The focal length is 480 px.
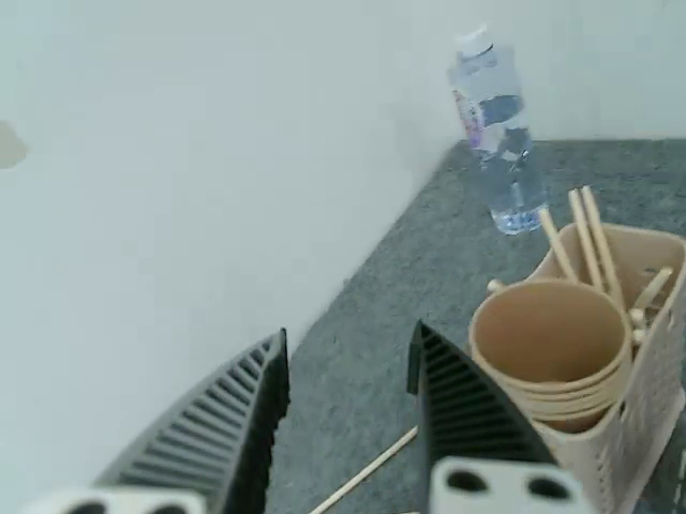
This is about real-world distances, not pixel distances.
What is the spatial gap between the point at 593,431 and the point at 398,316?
1.021 feet

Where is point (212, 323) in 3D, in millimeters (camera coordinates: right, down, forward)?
(-143, 73, 540)

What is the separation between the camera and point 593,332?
0.298m

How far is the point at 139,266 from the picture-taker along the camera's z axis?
47.8cm

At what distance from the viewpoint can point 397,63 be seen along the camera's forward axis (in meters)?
0.666

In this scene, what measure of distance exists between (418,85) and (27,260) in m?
0.541

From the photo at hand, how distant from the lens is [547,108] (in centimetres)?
67.0

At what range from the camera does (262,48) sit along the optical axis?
0.517m

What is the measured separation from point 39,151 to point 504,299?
1.272 feet

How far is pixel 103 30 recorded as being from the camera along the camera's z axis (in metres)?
0.419

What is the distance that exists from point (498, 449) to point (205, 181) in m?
0.466

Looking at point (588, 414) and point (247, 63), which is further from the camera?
point (247, 63)

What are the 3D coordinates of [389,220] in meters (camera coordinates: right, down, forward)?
(0.073, -0.058, 0.724)

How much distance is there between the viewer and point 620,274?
35.6cm

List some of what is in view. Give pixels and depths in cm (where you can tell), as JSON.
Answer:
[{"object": "clear plastic bottle", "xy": [494, 129]}, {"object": "cups", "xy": [552, 343], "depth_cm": 32.2}]

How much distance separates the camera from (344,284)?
2.134 ft

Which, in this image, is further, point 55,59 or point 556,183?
point 556,183

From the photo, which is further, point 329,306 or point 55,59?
point 329,306
